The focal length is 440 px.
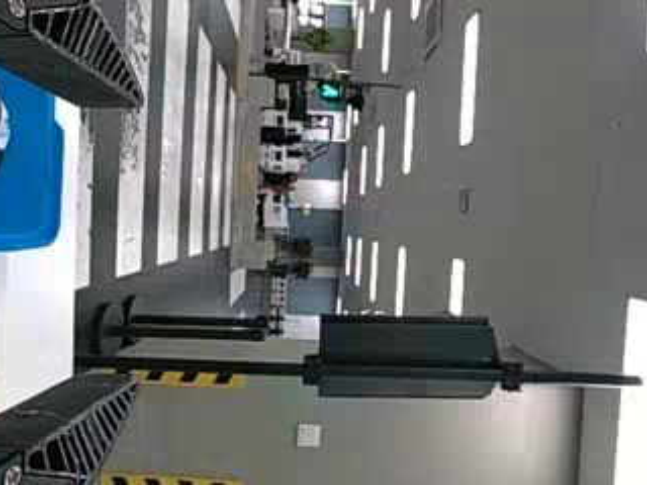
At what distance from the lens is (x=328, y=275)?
402.67 inches

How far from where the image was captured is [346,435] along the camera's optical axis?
2359 millimetres

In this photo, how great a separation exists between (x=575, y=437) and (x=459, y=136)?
3038 mm

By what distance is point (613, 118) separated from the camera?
2.376 metres

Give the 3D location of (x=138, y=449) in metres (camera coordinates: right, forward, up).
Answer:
(-0.978, 2.264, -1.096)

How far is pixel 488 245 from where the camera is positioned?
149.66 inches

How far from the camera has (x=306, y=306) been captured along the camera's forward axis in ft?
33.433

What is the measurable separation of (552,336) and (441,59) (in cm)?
366.5

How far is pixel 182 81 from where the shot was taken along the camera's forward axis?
137.24 inches

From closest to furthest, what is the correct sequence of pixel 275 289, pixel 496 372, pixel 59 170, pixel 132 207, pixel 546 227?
1. pixel 59 170
2. pixel 496 372
3. pixel 132 207
4. pixel 546 227
5. pixel 275 289

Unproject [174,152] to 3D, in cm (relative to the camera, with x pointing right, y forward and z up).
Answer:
(-116.2, 336.3, 70.4)

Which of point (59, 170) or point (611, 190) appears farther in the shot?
point (611, 190)

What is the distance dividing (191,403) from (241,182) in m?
4.241

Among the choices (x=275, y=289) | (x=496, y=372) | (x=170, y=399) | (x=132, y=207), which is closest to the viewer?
(x=496, y=372)

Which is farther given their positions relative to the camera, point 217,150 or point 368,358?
point 217,150

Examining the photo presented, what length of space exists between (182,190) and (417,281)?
3.341 m

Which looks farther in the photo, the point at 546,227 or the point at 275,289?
the point at 275,289

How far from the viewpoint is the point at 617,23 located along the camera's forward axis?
2387mm

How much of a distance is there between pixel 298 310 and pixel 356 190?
3.056 meters

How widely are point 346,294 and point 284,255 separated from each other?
5.411 feet

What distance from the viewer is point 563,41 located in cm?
287.2

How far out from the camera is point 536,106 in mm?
3141

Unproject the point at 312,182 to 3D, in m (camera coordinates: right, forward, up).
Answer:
(-0.271, 10.160, 1.387)
